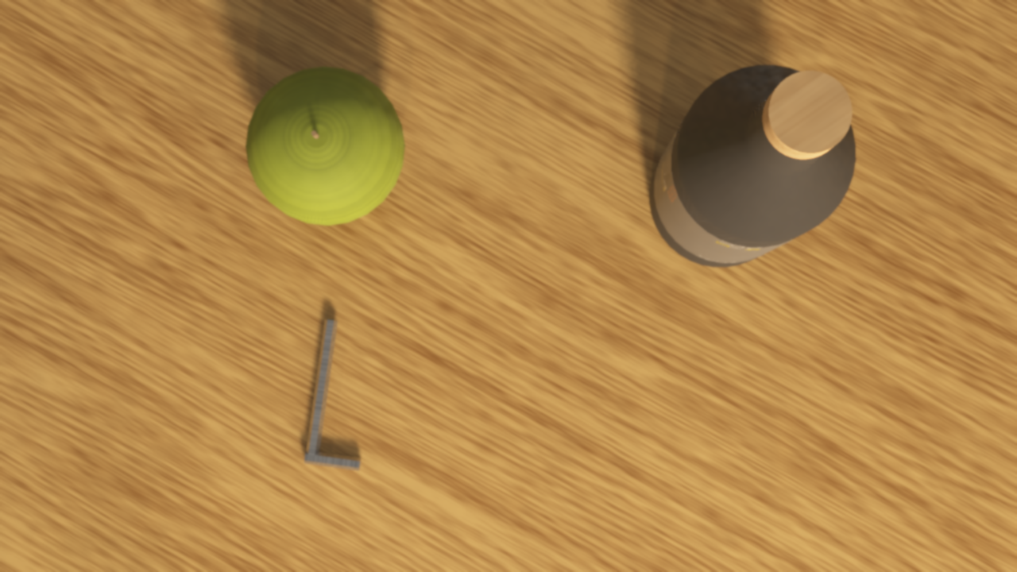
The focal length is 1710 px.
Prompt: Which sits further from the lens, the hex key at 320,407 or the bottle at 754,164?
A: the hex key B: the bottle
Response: A: the hex key

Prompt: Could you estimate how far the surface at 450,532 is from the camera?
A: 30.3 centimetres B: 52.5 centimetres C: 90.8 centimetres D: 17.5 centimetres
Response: C: 90.8 centimetres

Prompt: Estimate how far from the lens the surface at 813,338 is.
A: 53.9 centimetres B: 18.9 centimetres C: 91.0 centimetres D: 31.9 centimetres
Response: C: 91.0 centimetres

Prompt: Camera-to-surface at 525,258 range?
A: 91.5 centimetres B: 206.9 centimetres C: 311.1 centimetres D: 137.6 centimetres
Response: A: 91.5 centimetres

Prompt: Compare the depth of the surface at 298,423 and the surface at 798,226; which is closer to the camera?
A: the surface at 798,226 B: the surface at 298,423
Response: A: the surface at 798,226

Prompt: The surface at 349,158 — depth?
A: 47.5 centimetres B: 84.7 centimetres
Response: B: 84.7 centimetres

